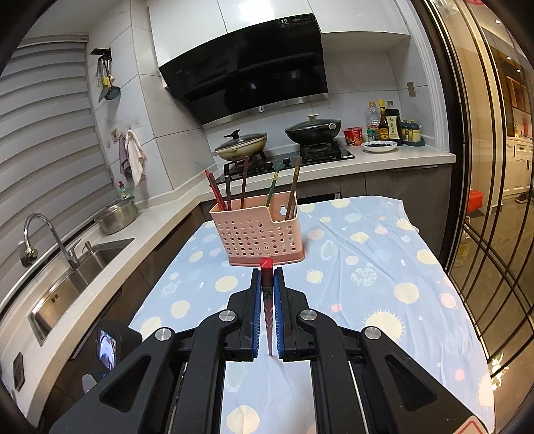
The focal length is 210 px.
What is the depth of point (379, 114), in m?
1.040
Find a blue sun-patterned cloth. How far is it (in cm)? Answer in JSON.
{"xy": [367, 270], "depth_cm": 36.9}
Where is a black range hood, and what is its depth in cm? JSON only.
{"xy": [258, 68], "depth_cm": 90.2}
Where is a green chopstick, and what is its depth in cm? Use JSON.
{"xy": [273, 184], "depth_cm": 44.3}
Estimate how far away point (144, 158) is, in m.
0.927
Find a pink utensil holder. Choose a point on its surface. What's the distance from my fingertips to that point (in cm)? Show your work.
Where the fingertips would meet: at (270, 281), depth: about 12.9 cm
Pink utensil holder: at (254, 232), depth: about 43.7 cm
Forward = object depth - fingertip depth = 43.7 - 12.9 = 30.8 cm
Right of the fingertips: about -3.0 cm
Down from the fingertips: about -1.9 cm
Distance = sqrt(forward^2 + right^2 + down^2) = sqrt(30.8^2 + (-3.0)^2 + (-1.9)^2) = 31.0 cm
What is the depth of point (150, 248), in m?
0.638
